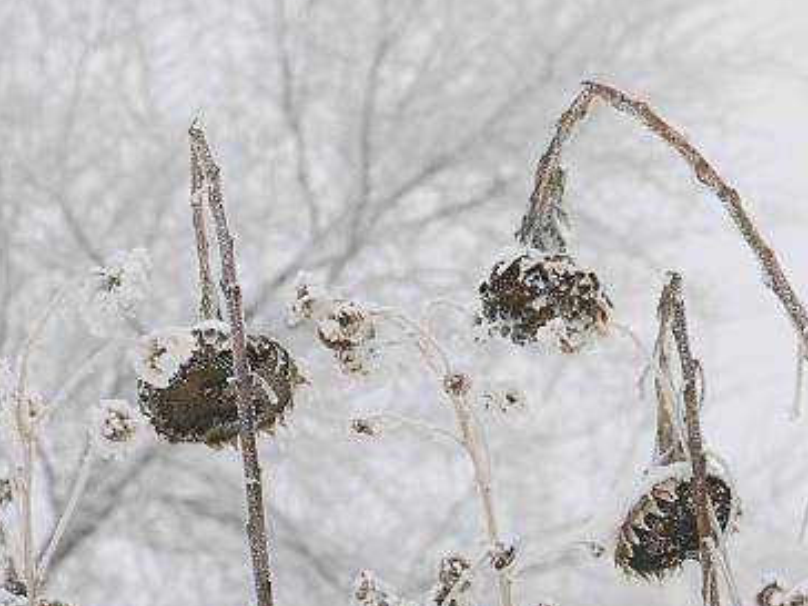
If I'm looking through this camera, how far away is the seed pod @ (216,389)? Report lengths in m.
1.78 metres
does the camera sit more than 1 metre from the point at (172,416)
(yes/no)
yes
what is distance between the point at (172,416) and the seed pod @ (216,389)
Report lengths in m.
0.05 metres
